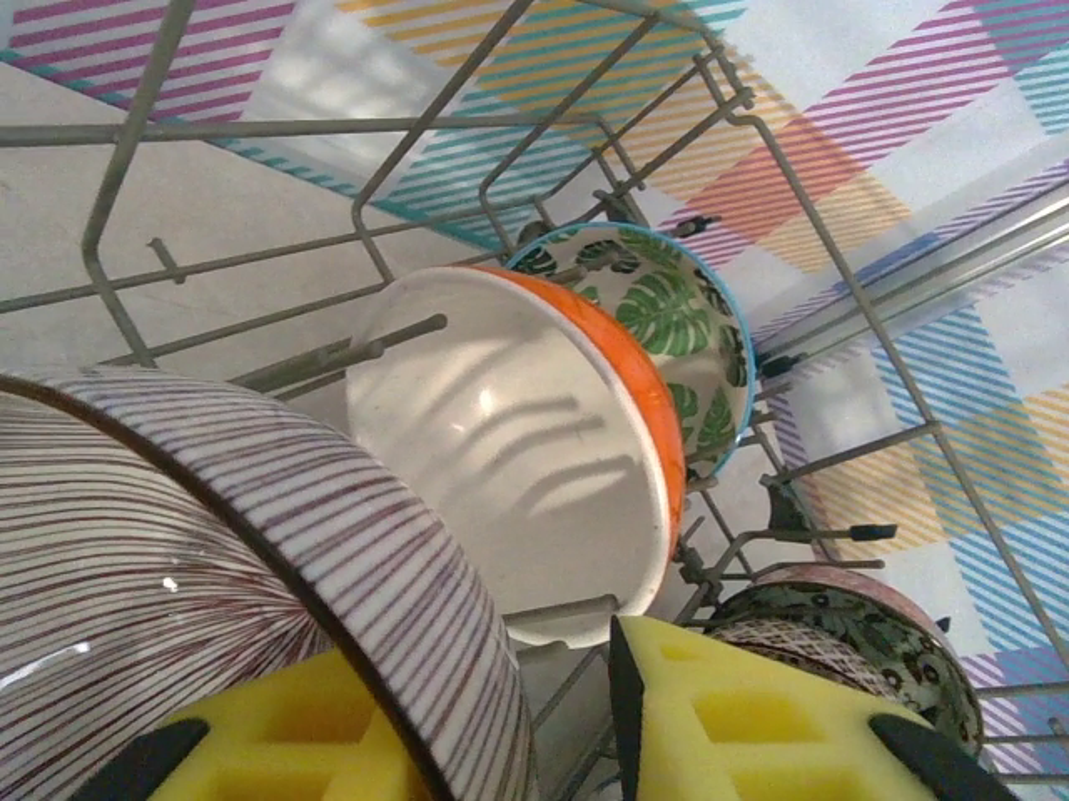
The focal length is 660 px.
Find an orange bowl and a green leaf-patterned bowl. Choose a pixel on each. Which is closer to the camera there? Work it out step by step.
Orange bowl: at (610, 337), depth ≈ 17.0 cm
Green leaf-patterned bowl: at (673, 304), depth ≈ 29.6 cm
Compare the depths: 17.0 < 29.6
Answer: orange bowl
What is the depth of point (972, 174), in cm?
45.8
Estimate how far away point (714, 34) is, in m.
0.322
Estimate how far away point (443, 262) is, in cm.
37.8
